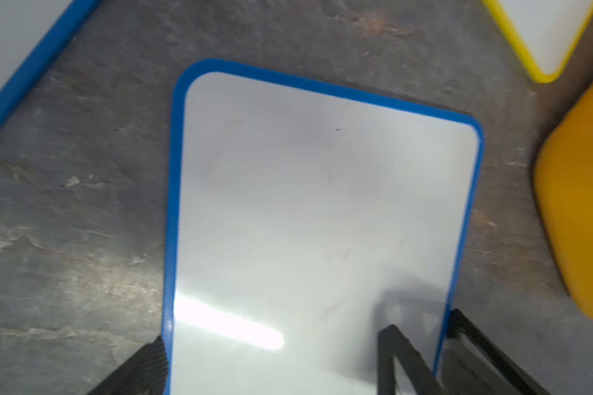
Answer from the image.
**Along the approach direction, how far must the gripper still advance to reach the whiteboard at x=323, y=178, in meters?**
0.097 m

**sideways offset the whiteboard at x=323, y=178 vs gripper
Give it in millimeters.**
right 18 mm

